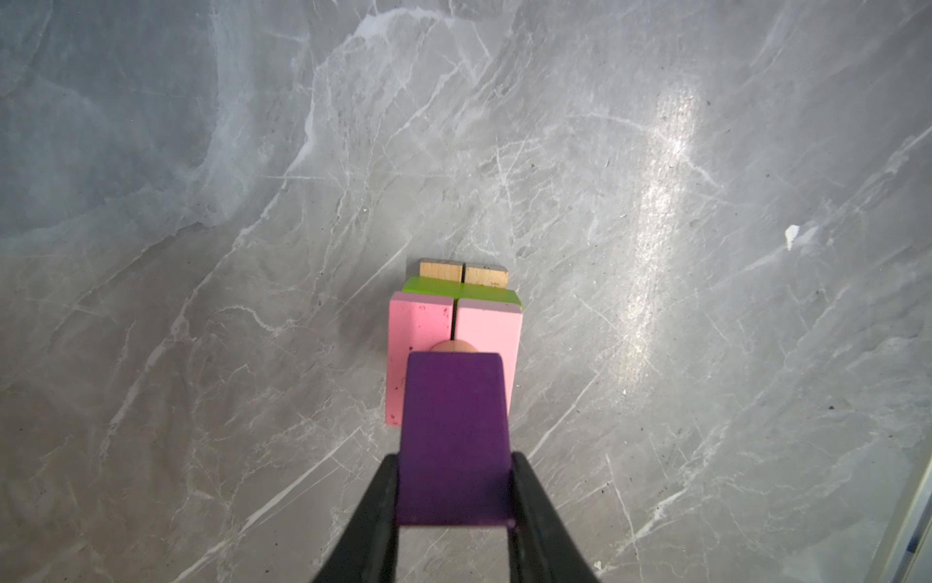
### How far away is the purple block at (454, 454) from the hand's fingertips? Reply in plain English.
The purple block at (454, 454) sits 1.2cm from the gripper's fingertips.

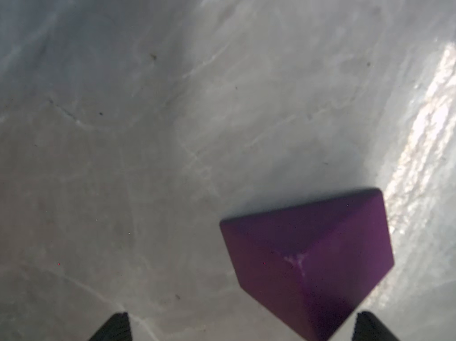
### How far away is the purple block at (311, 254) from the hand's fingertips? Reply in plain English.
The purple block at (311, 254) sits 3.5cm from the gripper's fingertips.

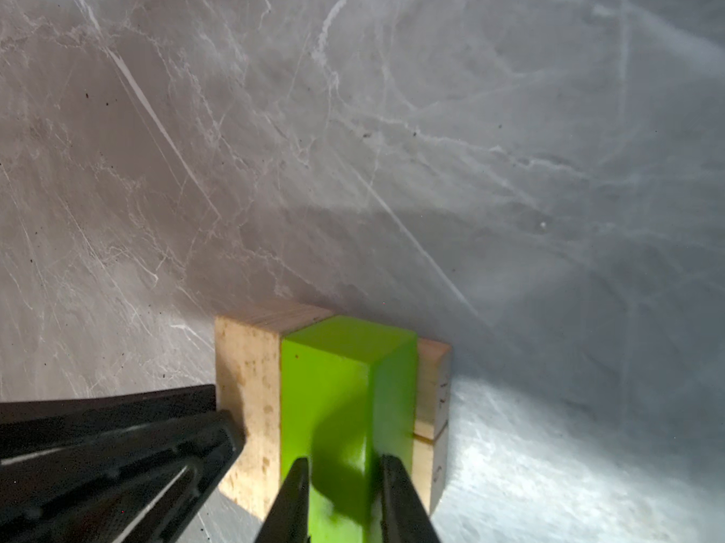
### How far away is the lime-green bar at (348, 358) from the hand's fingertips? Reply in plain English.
The lime-green bar at (348, 358) sits 3.0cm from the gripper's fingertips.

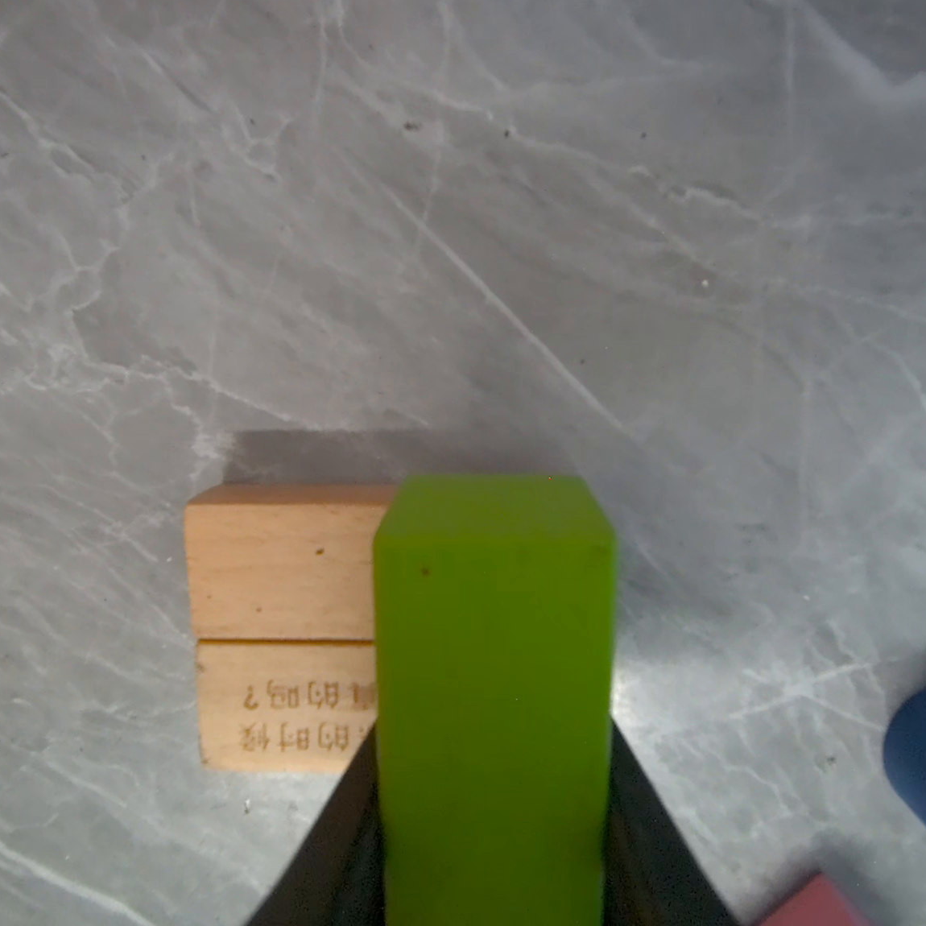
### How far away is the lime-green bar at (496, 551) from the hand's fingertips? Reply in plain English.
The lime-green bar at (496, 551) sits 4.7cm from the gripper's fingertips.

